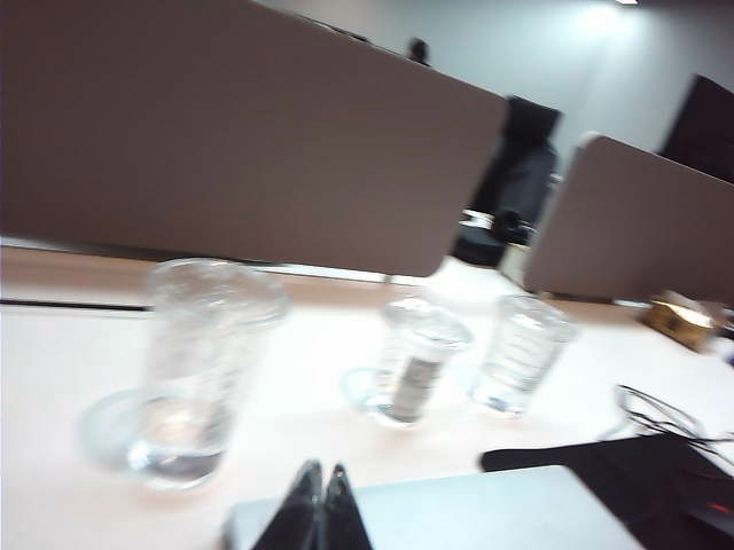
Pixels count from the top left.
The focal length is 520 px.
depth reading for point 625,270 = 1.169 m
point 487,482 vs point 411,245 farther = Point 411,245
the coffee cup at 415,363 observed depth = 0.490 m
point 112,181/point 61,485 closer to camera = Point 61,485
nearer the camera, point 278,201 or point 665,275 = Point 278,201
